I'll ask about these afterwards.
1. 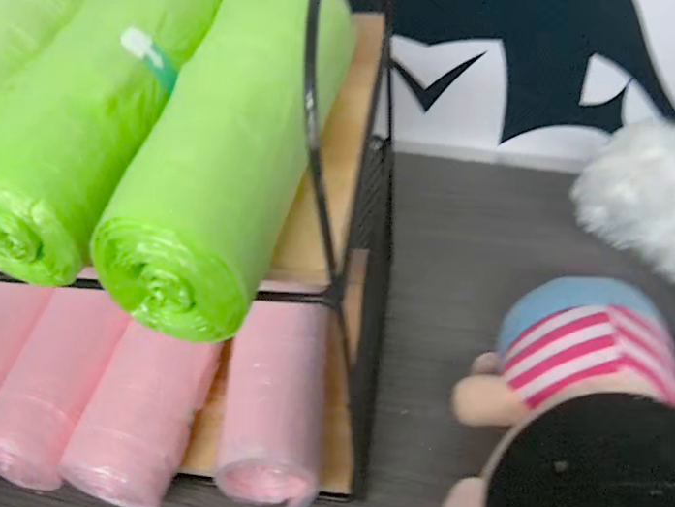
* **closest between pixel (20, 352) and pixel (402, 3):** Pixel (20, 352)
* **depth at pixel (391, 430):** 14 inches
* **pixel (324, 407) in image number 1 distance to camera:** 13 inches
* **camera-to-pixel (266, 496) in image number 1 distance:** 13 inches
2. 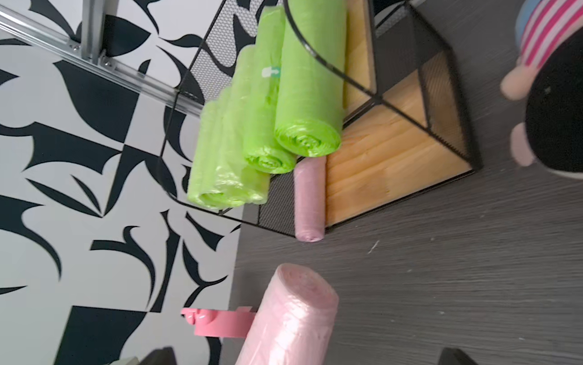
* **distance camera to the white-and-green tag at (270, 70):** 11 inches
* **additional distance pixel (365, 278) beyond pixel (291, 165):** 4 inches
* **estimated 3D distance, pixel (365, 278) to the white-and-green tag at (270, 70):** 10 inches
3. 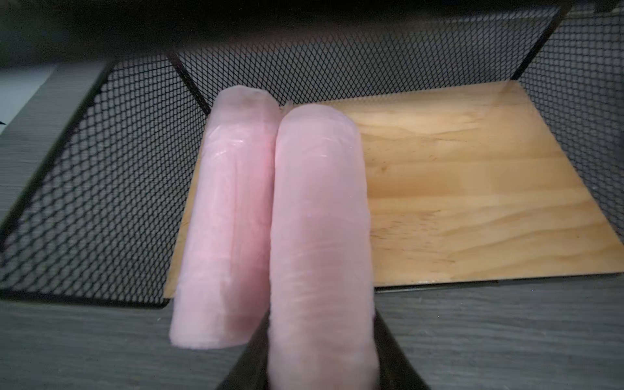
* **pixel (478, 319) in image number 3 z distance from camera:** 5 inches
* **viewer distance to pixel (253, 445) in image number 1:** 11 inches
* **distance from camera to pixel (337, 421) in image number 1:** 14 inches
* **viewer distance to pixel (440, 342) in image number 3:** 5 inches
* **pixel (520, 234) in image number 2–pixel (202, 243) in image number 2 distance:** 27 inches
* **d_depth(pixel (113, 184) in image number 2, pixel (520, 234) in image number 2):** 17 inches
